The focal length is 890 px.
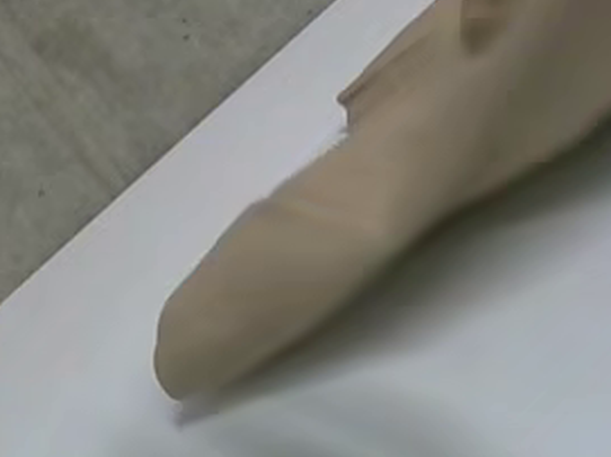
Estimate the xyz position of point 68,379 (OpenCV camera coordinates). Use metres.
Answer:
(-0.113, 0.072, 0.423)

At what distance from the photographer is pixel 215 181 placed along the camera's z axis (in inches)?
20.73

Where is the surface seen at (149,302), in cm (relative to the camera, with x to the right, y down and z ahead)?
(-7.7, 3.6, 44.0)

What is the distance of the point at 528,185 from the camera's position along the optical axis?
33.8 cm

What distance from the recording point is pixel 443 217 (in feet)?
1.123

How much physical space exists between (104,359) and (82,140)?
9.01 inches

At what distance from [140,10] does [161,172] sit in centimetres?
12.1

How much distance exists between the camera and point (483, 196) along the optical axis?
34.2 centimetres

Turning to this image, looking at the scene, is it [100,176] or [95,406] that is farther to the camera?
[100,176]

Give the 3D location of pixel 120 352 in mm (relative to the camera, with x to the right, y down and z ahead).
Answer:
(-86, 57, 413)

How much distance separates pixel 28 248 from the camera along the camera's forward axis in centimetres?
58.7

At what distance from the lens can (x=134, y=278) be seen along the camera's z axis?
0.479m

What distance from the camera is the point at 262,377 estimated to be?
335 mm

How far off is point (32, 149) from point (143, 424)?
0.956 ft

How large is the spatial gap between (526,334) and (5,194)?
0.404m

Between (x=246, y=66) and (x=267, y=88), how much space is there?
0.059 metres

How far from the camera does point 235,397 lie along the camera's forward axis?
1.098 ft

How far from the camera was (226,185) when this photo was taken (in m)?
0.510

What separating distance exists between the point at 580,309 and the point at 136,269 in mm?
275
